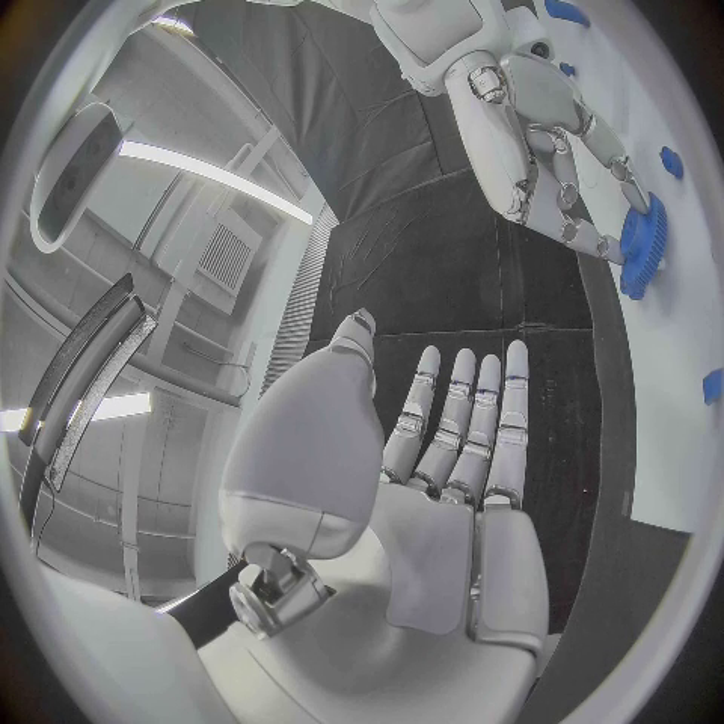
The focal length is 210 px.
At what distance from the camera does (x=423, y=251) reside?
33.32 inches

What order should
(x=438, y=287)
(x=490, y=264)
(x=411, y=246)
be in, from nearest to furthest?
(x=490, y=264)
(x=438, y=287)
(x=411, y=246)

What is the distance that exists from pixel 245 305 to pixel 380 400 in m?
2.014

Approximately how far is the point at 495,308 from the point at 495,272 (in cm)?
11.8

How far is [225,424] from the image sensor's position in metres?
1.630

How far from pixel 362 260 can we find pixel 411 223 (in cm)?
31.6

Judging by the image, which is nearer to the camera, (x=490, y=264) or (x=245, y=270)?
(x=490, y=264)

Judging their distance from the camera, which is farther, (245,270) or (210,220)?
(245,270)

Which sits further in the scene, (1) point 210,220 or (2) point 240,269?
(2) point 240,269

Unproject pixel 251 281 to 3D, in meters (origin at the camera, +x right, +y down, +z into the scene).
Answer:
(-1.293, -0.740, 2.042)

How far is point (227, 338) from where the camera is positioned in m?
2.023

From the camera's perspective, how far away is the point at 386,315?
0.882 meters

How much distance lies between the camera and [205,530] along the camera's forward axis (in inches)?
54.41

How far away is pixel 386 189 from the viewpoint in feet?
3.583

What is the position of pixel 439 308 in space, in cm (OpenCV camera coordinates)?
(28.0, -16.4, 73.1)

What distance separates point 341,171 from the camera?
3.519 feet

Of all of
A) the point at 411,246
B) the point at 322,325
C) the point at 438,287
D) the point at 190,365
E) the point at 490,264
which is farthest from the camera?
the point at 190,365

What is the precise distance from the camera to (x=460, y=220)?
0.750m

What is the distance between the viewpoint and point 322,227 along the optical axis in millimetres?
1649

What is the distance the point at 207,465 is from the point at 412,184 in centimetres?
260.4

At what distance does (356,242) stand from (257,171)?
1.774 metres

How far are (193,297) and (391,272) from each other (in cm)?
206.8

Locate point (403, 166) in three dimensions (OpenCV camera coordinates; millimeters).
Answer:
(213, -878, 936)
